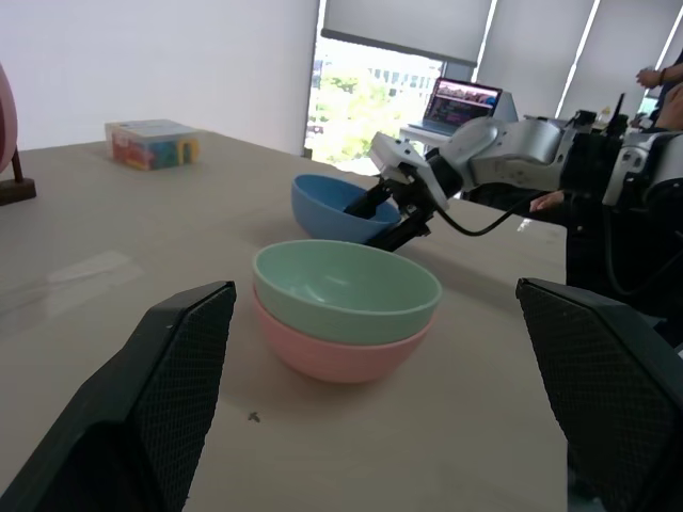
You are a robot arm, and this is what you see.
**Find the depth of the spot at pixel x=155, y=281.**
38.1 centimeters

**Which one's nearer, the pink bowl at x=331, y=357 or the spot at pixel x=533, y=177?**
the pink bowl at x=331, y=357

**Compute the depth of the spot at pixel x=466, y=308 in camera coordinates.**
40.0 centimeters

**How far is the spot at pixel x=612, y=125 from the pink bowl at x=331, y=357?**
33.3 centimeters

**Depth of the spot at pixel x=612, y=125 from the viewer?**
38.1 centimeters

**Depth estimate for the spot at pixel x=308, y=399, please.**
27.4 centimeters

